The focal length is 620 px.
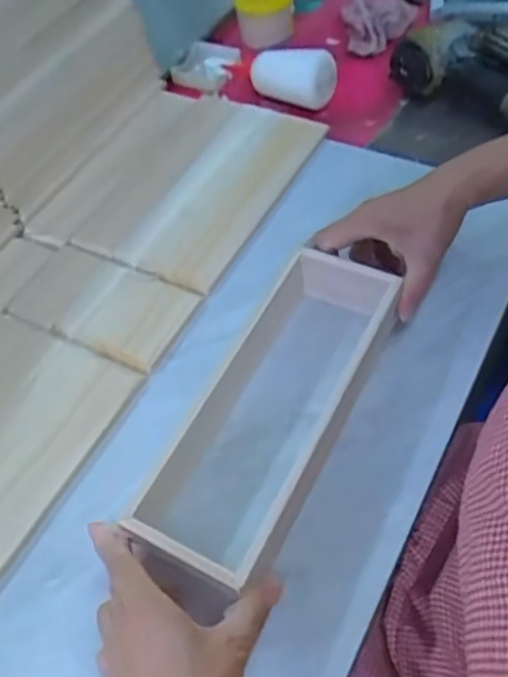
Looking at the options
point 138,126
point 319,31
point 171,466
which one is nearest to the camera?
point 171,466

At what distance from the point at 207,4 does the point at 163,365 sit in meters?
0.87

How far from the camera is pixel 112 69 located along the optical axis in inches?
28.41

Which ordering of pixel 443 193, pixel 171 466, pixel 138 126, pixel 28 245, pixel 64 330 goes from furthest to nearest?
pixel 138 126, pixel 28 245, pixel 64 330, pixel 443 193, pixel 171 466

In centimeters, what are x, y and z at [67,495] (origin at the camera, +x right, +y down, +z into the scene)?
(-14.8, 12.5, 48.9)

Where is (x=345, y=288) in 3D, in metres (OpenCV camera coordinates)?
(0.081, -0.044, 0.549)

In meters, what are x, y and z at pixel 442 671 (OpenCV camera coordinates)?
(0.134, 0.238, 0.431)

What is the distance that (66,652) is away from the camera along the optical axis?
16.64 inches

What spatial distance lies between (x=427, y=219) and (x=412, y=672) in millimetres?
350

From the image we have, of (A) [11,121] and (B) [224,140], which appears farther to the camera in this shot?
(B) [224,140]

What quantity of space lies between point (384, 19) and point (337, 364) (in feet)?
1.76

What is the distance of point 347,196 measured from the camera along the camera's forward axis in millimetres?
688

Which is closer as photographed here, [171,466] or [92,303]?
[171,466]

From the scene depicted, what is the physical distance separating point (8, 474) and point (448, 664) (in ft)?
1.20

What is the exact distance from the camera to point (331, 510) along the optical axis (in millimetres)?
469

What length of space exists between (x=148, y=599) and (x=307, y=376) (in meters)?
0.24

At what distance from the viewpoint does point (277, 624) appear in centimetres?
42.9

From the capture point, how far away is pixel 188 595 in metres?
0.43

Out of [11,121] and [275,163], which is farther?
[275,163]

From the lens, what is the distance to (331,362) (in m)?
0.55

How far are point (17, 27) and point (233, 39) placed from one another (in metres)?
0.38

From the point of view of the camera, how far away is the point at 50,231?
2.167ft

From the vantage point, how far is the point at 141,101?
776 millimetres
